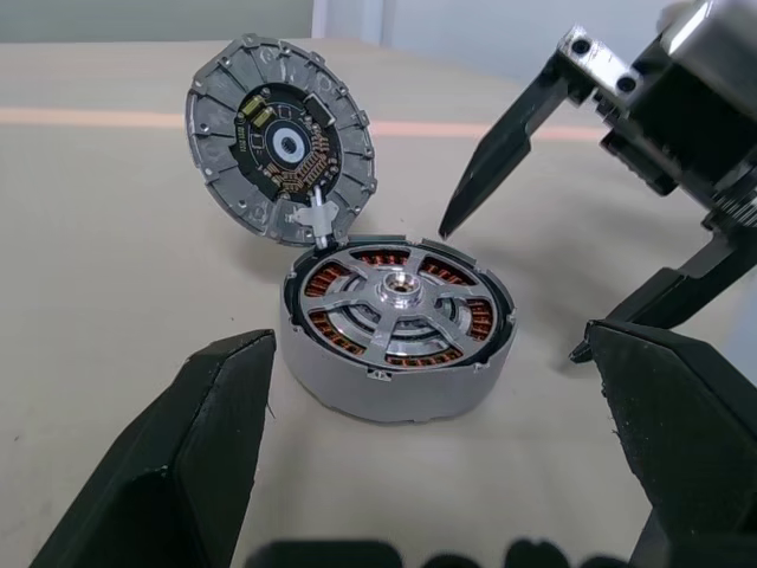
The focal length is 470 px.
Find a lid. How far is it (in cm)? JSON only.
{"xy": [282, 148], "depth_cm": 19.7}
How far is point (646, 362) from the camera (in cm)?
8.3
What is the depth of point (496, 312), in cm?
17.7
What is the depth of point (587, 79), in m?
0.159
